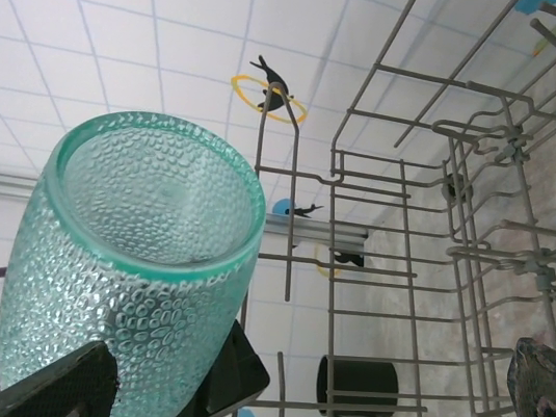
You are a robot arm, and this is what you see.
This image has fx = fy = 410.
Which of the dish rack at pixel x=522, y=264 or the teal tumbler at pixel x=93, y=243 is nearest the gripper's fingertips? Answer: teal tumbler
